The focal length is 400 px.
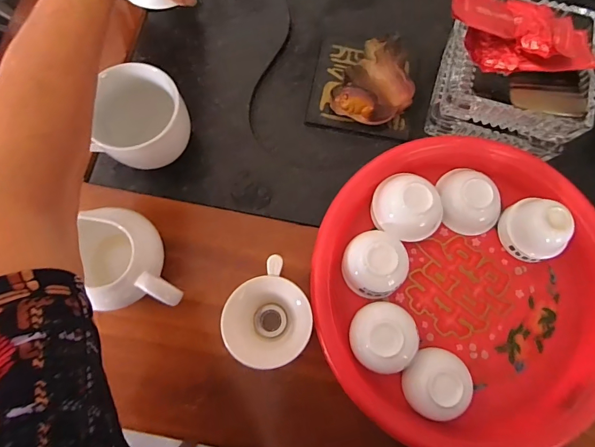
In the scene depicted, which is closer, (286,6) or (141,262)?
(141,262)

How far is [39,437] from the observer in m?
0.162

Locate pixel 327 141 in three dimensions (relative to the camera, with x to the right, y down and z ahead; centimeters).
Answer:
(3.0, -8.0, 38.9)

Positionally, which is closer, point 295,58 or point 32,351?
point 32,351

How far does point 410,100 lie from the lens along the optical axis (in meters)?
0.377

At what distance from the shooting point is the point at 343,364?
1.017 ft

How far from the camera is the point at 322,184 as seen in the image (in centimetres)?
37.7

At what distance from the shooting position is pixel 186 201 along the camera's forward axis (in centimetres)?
36.6

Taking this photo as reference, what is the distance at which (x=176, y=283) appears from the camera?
347 mm

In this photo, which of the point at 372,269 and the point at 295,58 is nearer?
the point at 372,269

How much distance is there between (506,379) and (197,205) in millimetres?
303

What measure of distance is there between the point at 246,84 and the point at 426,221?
0.218 m

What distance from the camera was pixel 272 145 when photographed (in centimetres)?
38.4

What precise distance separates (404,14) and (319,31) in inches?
3.69

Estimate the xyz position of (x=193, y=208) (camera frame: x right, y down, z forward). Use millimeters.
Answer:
(-93, -14, 365)

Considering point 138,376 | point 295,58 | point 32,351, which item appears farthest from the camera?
point 295,58

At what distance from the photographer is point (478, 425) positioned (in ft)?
1.021

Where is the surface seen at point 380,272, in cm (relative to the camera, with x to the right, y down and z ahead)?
(6.6, 3.9, 31.7)

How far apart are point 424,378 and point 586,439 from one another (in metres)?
0.151

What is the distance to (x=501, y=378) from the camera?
32.6cm

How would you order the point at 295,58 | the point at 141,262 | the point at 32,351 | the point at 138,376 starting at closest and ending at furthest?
the point at 32,351
the point at 141,262
the point at 138,376
the point at 295,58

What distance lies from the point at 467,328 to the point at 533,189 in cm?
13.9

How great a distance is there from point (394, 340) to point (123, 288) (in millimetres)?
204
